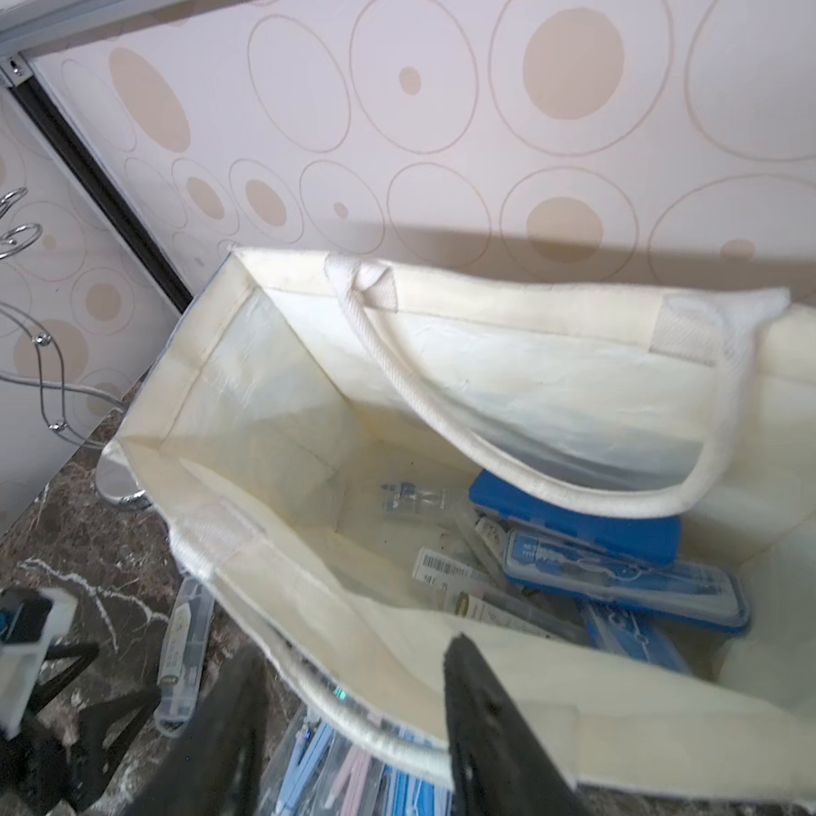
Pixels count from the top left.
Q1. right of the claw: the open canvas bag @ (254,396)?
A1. No

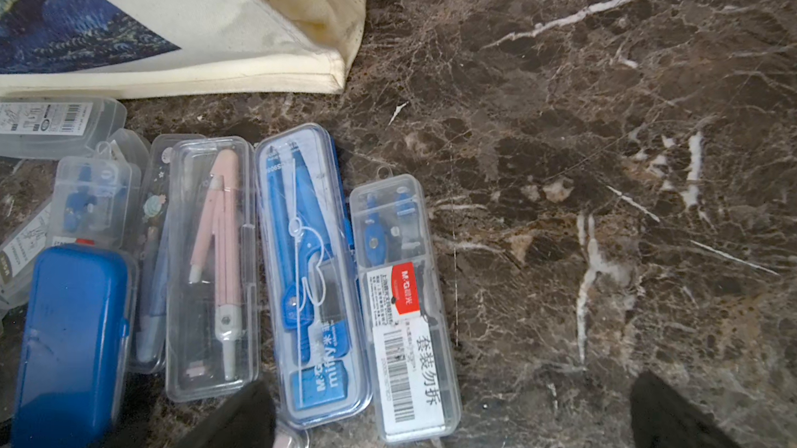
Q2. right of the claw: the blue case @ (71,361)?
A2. No

